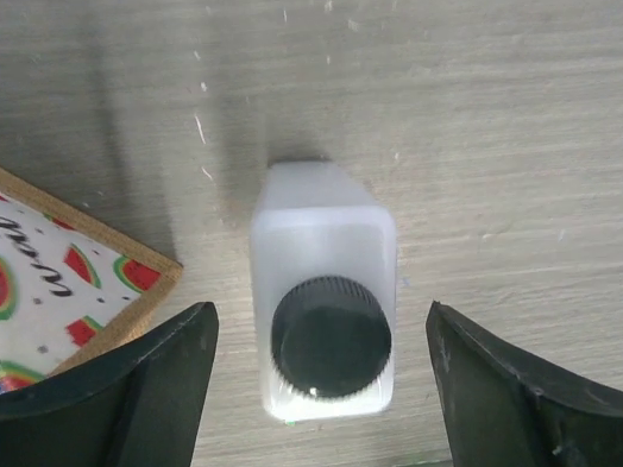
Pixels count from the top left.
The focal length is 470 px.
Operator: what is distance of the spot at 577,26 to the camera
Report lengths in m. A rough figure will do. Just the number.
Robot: 0.28
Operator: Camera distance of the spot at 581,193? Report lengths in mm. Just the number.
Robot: 310
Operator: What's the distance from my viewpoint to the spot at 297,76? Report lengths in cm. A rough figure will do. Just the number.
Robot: 28
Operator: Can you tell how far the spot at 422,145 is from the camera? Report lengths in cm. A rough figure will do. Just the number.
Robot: 30
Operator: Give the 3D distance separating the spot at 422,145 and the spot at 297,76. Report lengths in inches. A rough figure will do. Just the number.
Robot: 3
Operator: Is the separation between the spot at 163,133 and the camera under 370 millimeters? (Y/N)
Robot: Y
